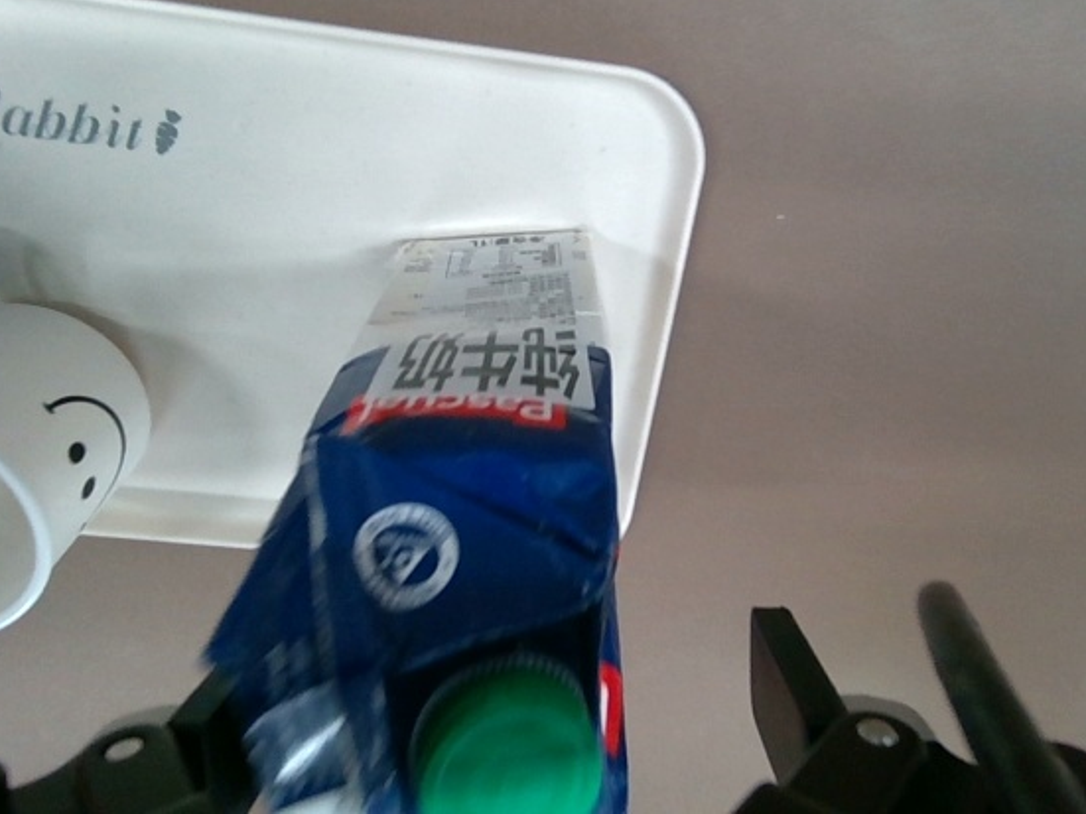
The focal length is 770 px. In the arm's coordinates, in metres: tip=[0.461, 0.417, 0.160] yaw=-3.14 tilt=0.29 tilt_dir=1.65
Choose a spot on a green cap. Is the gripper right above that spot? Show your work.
Green cap: at (507, 740)
Going straight down, the gripper lands at: (535, 332)
Error right in the image ≈ 0.000 m
Error up in the image ≈ 0.027 m (measured in the arm's xy plane; from this camera angle, the point appears below the landing spot)
Image right, in the arm's axes = (cos(yaw), sin(yaw)) = (cos(-3.14), sin(-3.14)) = (-1.000, -0.002)
Image up, in the arm's axes = (-sin(yaw), cos(yaw)) = (0.002, -1.000)
Move = error right * image right + error up * image up = 0.000 * (-1.000, -0.002) + 0.027 * (0.002, -1.000) = (0.000, -0.027) m
Target = tip + move = (0.461, 0.417) + (0.000, -0.027) = (0.461, 0.390) m
Length of the move = sqrt(0.000^2 + (-0.027)^2) = 0.027 m
Lined up (within 0.02 m)? 0.027 >= 0.02, so no
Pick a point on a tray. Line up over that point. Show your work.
Tray: at (202, 182)
Going straight down, the gripper lands at: (535, 332)
Error right in the image ≈ -0.120 m
Error up in the image ≈ 0.065 m
Image right, in the arm's axes = (cos(yaw), sin(yaw)) = (cos(-3.14), sin(-3.14)) = (-1.000, -0.002)
Image up, in the arm's axes = (-sin(yaw), cos(yaw)) = (0.002, -1.000)
Move = error right * image right + error up * image up = -0.120 * (-1.000, -0.002) + 0.065 * (0.002, -1.000) = (0.120, -0.065) m
Target = tip + move = (0.461, 0.417) + (0.120, -0.065) = (0.581, 0.352) m
Length of the move = sqrt(0.120^2 + (-0.065)^2) = 0.136 m
Already lined up (within 0.02 m)? 0.136 >= 0.02, so no
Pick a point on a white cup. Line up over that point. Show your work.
White cup: at (44, 405)
Going straight down, the gripper lands at: (535, 332)
Error right in the image ≈ -0.161 m
Error up in the image ≈ 0.004 m
Image right, in the arm's axes = (cos(yaw), sin(yaw)) = (cos(-3.14), sin(-3.14)) = (-1.000, -0.002)
Image up, in the arm's axes = (-sin(yaw), cos(yaw)) = (0.002, -1.000)
Move = error right * image right + error up * image up = -0.161 * (-1.000, -0.002) + 0.004 * (0.002, -1.000) = (0.161, -0.004) m
Target = tip + move = (0.461, 0.417) + (0.161, -0.004) = (0.622, 0.413) m
Length of the move = sqrt(0.161^2 + (-0.004)^2) = 0.161 m
Already lined up (within 0.02 m)? 0.161 >= 0.02, so no
